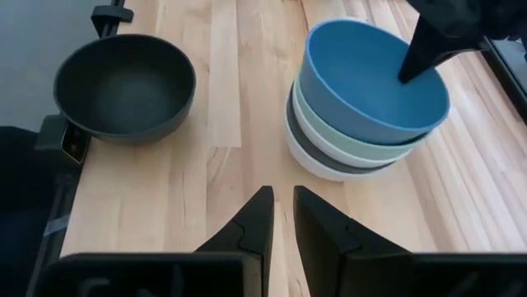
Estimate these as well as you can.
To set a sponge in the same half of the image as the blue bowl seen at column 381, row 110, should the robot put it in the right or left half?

Right

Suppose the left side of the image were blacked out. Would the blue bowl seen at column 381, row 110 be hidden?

No

